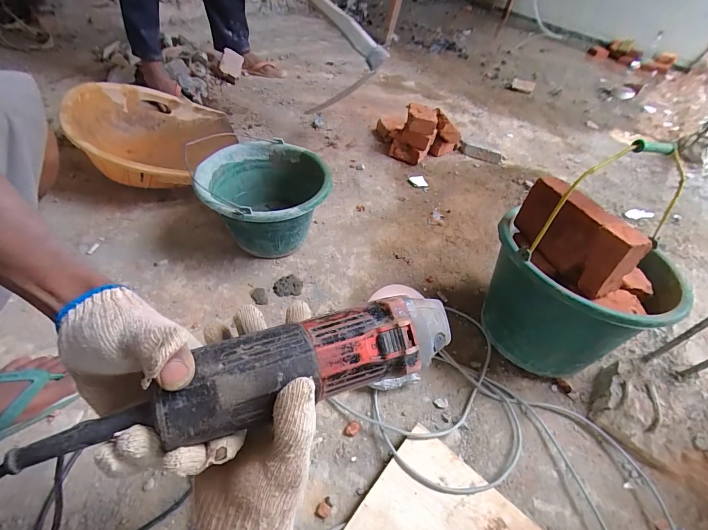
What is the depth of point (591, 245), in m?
0.521
